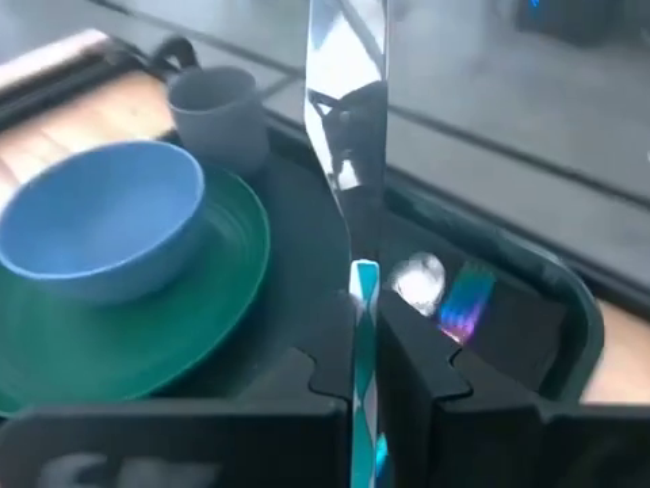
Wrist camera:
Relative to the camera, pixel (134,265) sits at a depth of 28 centimetres.
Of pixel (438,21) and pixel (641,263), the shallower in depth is pixel (641,263).
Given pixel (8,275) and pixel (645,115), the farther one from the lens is pixel (645,115).
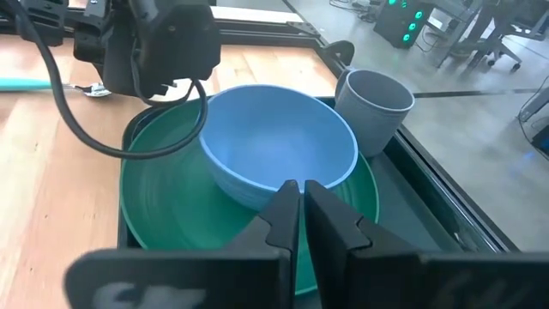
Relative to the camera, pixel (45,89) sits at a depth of 35 centimetres.
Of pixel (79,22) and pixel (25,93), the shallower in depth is pixel (79,22).
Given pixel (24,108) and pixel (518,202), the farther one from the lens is pixel (518,202).
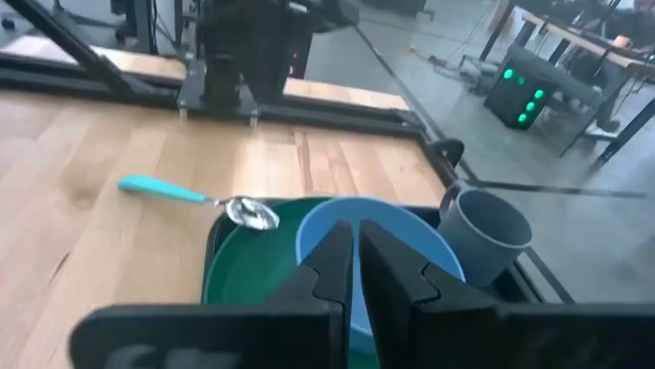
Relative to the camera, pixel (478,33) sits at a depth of 422 centimetres.
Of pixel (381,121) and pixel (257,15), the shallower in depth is pixel (257,15).
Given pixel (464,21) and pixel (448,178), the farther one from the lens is pixel (464,21).
